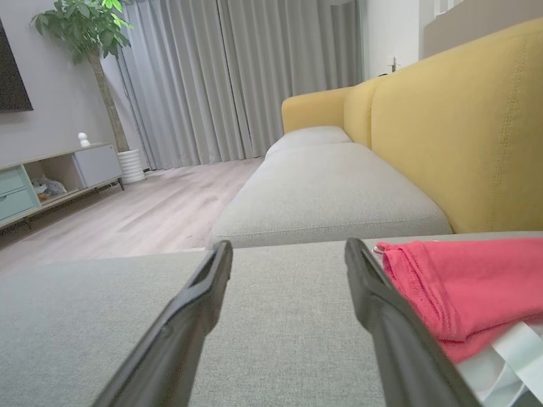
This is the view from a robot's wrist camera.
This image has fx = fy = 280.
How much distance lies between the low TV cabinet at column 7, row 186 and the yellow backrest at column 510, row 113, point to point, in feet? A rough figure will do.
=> approximately 8 ft
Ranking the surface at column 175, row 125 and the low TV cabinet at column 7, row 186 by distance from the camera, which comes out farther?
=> the surface at column 175, row 125
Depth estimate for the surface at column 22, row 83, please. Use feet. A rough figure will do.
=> approximately 8 ft
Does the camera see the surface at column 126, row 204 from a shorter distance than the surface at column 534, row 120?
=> nope
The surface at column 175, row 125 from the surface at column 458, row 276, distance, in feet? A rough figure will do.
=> approximately 13 ft
